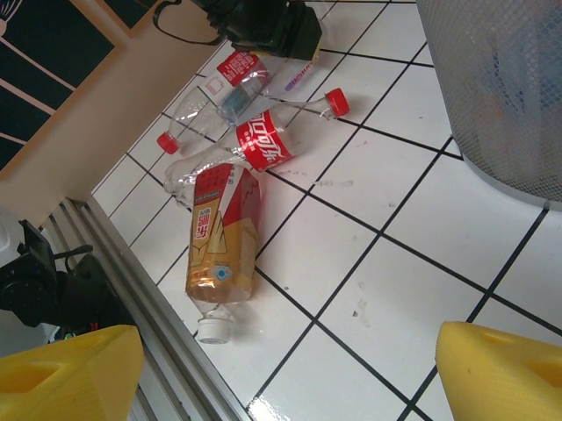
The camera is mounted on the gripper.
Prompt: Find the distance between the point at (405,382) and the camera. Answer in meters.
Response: 0.255 m

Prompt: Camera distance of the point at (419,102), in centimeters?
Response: 37.4 cm

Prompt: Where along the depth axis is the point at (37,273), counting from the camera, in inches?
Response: 14.5 in

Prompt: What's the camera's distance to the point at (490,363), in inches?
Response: 2.8 in

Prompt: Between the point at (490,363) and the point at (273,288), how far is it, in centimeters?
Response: 28.7 cm

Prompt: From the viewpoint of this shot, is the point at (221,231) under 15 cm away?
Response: no

